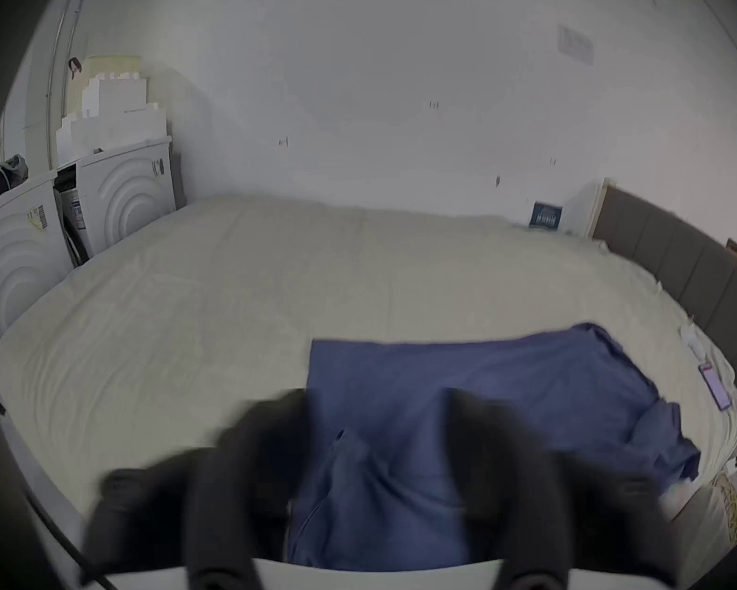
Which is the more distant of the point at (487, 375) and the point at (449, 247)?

The point at (449, 247)

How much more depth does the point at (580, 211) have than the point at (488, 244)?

9.5 inches

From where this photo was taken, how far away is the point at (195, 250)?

24.9 inches

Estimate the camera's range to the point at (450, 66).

30.3 inches

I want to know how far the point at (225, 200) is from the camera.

41.0 inches

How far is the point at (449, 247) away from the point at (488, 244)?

6.3 inches

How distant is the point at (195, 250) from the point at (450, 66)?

45.8 inches

